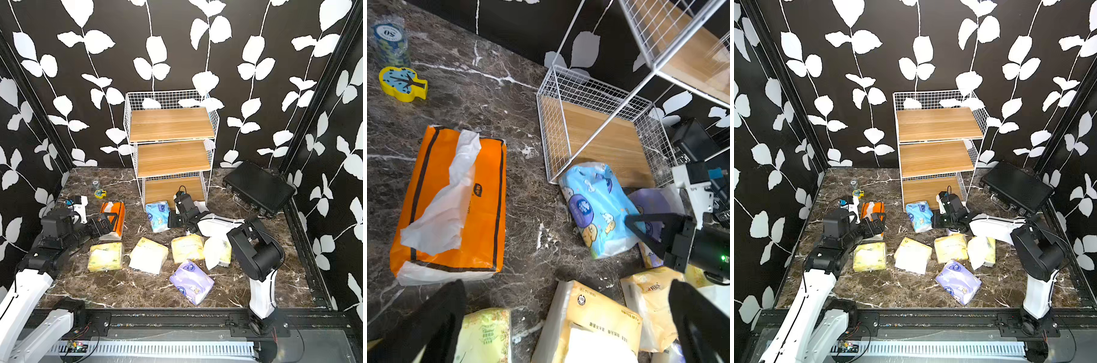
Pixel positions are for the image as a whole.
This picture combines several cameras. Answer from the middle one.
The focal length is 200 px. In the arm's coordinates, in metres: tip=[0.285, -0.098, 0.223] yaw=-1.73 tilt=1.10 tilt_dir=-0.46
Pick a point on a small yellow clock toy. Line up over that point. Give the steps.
Small yellow clock toy: at (402, 83)
Spot straight below the gripper: (485, 303)
Error right in the image ≈ -0.171 m
Error up in the image ≈ 0.255 m
Image right, in the arm's axes = (cos(yaw), sin(yaw)) = (cos(-1.73), sin(-1.73)) = (-0.159, -0.987)
Image up, in the arm's axes = (-sin(yaw), cos(yaw)) = (0.987, -0.159)
Move = error right × image right + error up × image up = -0.171 × (-0.159, -0.987) + 0.255 × (0.987, -0.159) = (0.279, 0.128) m
New position = tip + move = (0.285, -0.098) + (0.279, 0.128) = (0.564, 0.030) m
Length of the move = √(0.279² + 0.128²) = 0.307 m
Lined up before the move (within 0.02 m)? 0.307 ≥ 0.02, so no
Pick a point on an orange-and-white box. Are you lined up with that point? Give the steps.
Orange-and-white box: at (455, 200)
Spot straight below the gripper: (485, 303)
Error right in the image ≈ -0.060 m
Error up in the image ≈ 0.075 m
Image right, in the arm's axes = (cos(yaw), sin(yaw)) = (cos(-1.73), sin(-1.73)) = (-0.159, -0.987)
Image up, in the arm's axes = (-sin(yaw), cos(yaw)) = (0.987, -0.159)
Move = error right × image right + error up × image up = -0.060 × (-0.159, -0.987) + 0.075 × (0.987, -0.159) = (0.084, 0.047) m
New position = tip + move = (0.285, -0.098) + (0.084, 0.047) = (0.369, -0.051) m
Length of the move = √(0.084² + 0.047²) = 0.096 m
Lined up (within 0.02 m)? 0.096 ≥ 0.02, so no
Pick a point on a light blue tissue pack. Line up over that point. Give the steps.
Light blue tissue pack: at (595, 211)
Spot straight below the gripper: (485, 303)
Error right in the image ≈ 0.132 m
Error up in the image ≈ 0.118 m
Image right, in the arm's axes = (cos(yaw), sin(yaw)) = (cos(-1.73), sin(-1.73)) = (-0.159, -0.987)
Image up, in the arm's axes = (-sin(yaw), cos(yaw)) = (0.987, -0.159)
Move = error right × image right + error up × image up = 0.132 × (-0.159, -0.987) + 0.118 × (0.987, -0.159) = (0.095, -0.149) m
New position = tip + move = (0.285, -0.098) + (0.095, -0.149) = (0.380, -0.247) m
Length of the move = √(0.095² + (-0.149)²) = 0.177 m
Lined up before the move (within 0.02 m)? 0.177 ≥ 0.02, so no
